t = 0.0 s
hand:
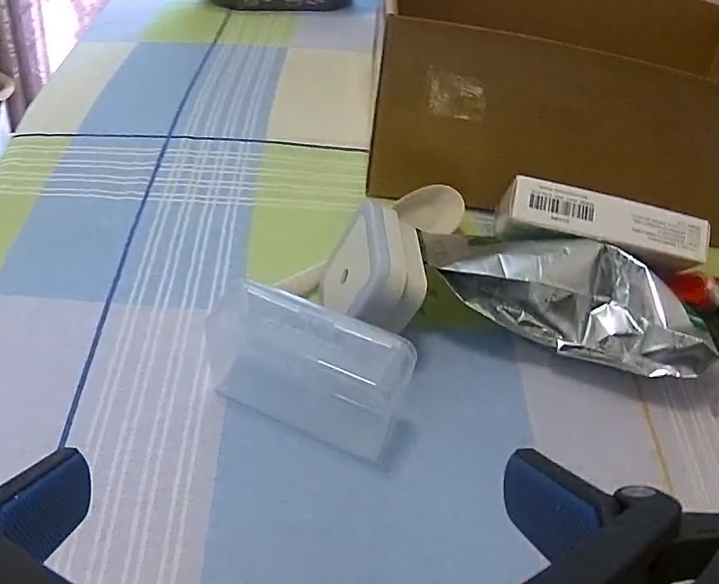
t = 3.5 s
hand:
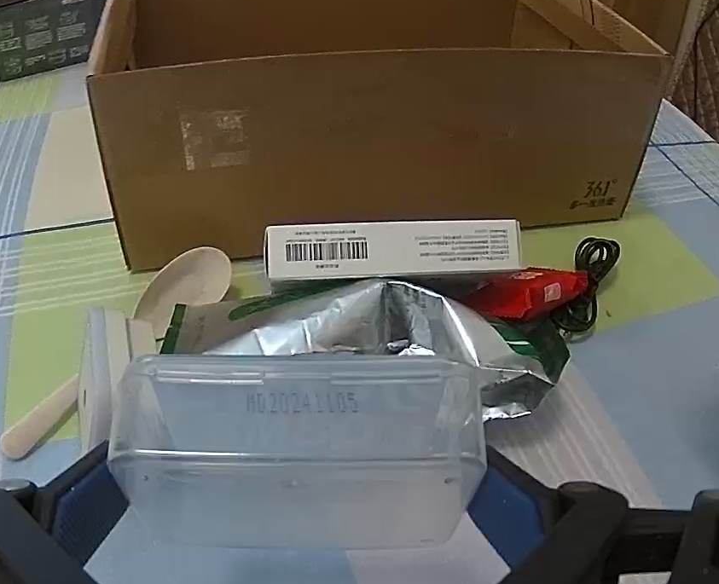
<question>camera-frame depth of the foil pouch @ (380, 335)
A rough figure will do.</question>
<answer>282 mm</answer>
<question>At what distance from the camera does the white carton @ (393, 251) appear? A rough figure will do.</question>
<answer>291 mm</answer>
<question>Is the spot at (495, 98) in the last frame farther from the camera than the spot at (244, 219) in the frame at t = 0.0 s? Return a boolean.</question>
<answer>False</answer>
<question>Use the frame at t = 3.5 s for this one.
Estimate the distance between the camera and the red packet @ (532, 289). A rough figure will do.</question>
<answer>318 mm</answer>
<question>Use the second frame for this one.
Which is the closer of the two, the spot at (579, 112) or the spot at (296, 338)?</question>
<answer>The spot at (296, 338)</answer>
